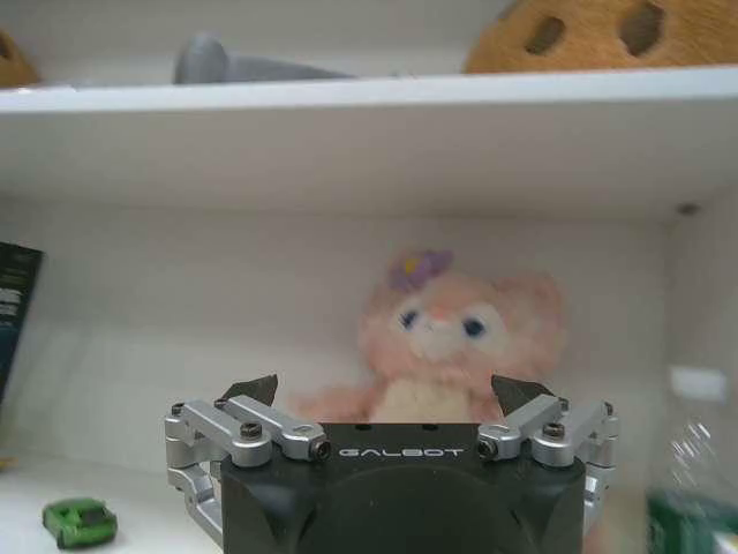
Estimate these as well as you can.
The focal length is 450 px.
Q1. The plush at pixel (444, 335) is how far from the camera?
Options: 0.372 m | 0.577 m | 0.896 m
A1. 0.372 m

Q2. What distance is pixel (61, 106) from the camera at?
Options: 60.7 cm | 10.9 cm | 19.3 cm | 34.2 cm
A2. 34.2 cm

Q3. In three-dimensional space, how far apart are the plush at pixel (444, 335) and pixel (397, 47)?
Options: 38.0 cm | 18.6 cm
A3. 38.0 cm

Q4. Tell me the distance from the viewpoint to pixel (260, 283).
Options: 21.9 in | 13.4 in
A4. 21.9 in

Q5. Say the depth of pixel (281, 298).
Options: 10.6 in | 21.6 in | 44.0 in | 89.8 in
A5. 21.6 in

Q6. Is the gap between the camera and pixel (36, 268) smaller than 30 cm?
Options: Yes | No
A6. No

